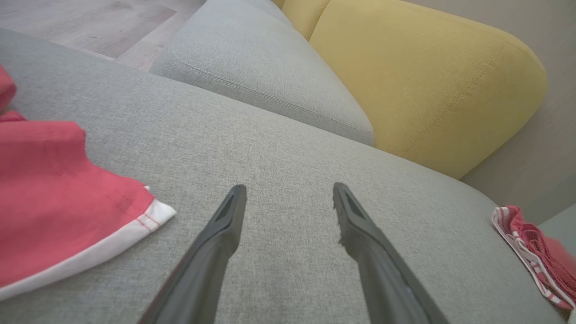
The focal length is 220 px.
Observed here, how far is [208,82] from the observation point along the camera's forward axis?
413 millimetres

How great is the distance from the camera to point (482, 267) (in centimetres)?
23.6

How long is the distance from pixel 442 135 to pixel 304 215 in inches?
21.21

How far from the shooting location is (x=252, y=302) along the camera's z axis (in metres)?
0.12

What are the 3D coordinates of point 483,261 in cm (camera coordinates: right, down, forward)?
(22.6, 10.4, 24.5)

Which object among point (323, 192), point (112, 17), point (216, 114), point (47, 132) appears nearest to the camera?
point (47, 132)

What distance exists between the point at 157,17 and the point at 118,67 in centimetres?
172.2

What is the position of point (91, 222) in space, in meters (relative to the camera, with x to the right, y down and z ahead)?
(-0.090, 0.023, 0.097)

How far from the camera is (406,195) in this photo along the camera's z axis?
283mm

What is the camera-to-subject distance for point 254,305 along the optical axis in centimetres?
11.5

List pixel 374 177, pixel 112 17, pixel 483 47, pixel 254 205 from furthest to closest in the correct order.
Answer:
pixel 112 17
pixel 483 47
pixel 374 177
pixel 254 205

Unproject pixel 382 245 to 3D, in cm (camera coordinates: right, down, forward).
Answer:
(3.1, 2.4, 7.2)

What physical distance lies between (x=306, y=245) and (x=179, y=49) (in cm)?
45.9

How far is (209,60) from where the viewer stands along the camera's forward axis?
425mm

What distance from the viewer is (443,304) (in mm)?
169

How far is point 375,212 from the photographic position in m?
0.22

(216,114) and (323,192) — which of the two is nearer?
(323,192)

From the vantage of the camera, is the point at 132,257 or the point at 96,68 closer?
the point at 132,257

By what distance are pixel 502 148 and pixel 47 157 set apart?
90.7 centimetres

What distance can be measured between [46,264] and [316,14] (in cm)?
165.8

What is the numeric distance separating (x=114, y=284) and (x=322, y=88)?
562 mm

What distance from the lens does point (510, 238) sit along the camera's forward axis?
12.80 inches

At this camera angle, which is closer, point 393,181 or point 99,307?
point 99,307
